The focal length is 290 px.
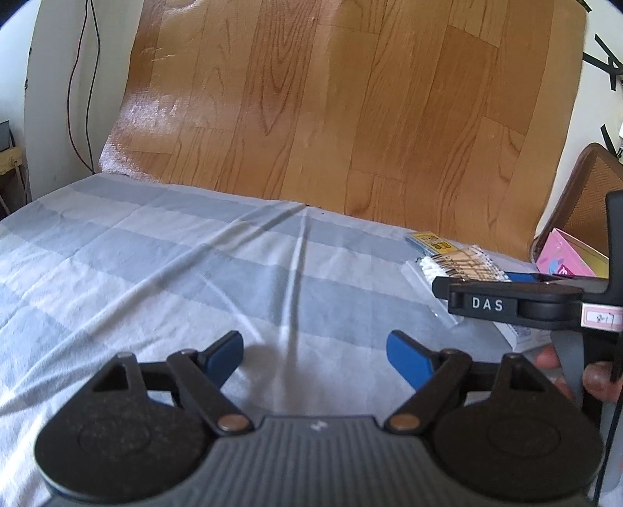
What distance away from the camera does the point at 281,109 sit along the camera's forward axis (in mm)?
361

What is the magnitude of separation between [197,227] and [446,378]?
0.245 meters

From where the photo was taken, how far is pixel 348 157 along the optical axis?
0.385 meters

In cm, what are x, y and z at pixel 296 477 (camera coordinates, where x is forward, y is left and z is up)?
(4.3, 0.4, -3.9)

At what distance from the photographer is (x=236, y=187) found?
36.8 centimetres

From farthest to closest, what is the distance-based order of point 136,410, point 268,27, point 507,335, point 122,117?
point 122,117
point 268,27
point 507,335
point 136,410

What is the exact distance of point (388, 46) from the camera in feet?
0.972

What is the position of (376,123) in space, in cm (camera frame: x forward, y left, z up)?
(36.1, -8.1, 19.7)

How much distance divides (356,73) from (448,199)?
9.04 inches

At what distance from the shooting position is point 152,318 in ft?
0.504

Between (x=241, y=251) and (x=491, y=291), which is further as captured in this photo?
(x=241, y=251)

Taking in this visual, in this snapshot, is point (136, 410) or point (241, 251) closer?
point (136, 410)

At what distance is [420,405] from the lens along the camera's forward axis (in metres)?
0.064

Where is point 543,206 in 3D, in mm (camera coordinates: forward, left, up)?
(383, -392, 103)

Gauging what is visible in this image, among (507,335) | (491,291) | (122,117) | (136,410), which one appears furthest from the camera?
(122,117)

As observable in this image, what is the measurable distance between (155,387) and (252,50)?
16.55 inches

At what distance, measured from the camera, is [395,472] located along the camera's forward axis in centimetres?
4.4

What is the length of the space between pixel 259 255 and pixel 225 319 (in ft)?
0.258

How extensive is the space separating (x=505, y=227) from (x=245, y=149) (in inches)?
17.00

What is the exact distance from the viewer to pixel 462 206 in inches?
15.97

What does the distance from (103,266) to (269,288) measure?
135 millimetres

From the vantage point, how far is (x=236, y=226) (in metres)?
0.266
